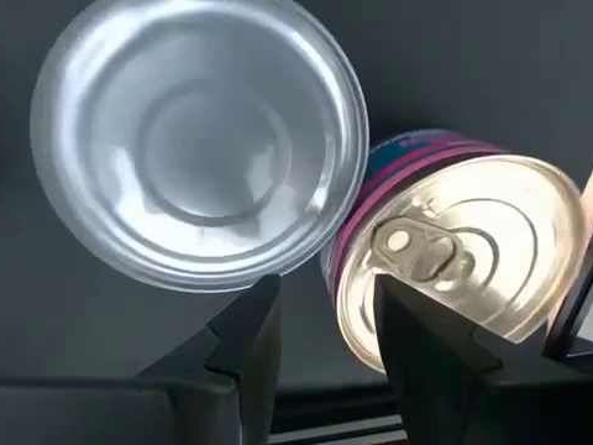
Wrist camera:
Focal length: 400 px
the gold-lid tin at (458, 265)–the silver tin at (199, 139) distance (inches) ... 3.4
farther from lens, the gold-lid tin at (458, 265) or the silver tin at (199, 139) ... gold-lid tin
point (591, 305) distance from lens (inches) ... 8.0
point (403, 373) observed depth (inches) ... 3.3
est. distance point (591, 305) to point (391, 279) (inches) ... 6.4
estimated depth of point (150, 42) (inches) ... 3.5
